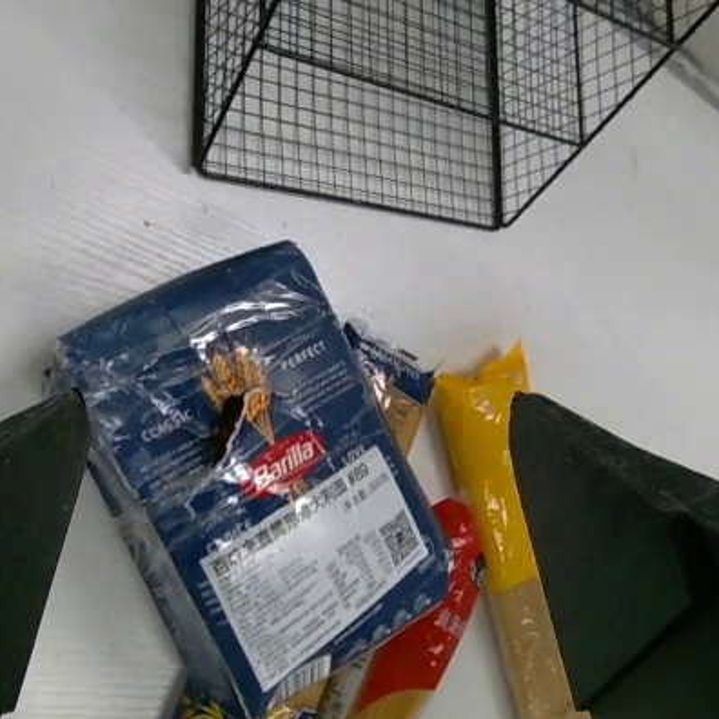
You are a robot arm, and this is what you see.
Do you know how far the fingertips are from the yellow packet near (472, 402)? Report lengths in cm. 35.0 centimeters
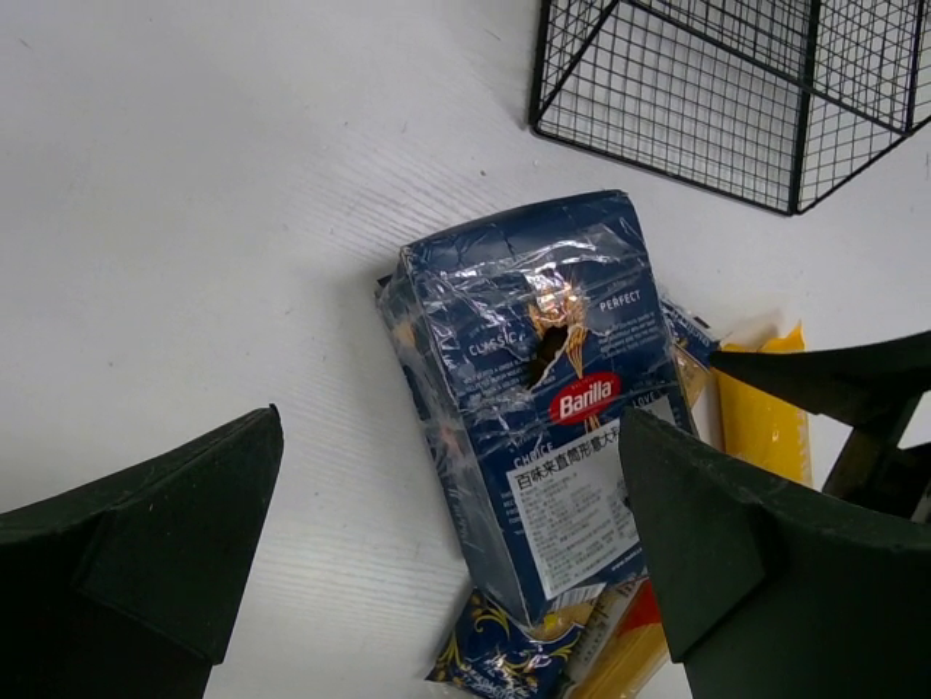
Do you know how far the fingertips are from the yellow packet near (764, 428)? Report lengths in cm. 34.9 centimeters
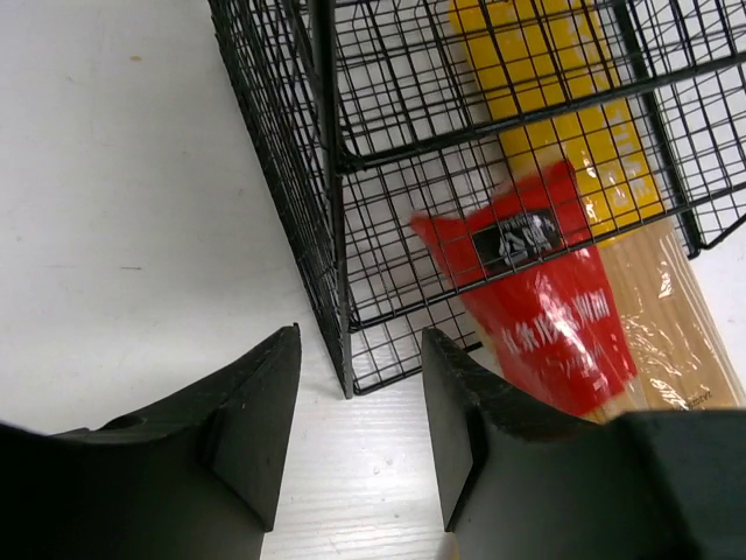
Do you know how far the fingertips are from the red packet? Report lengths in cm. 8.5 centimeters
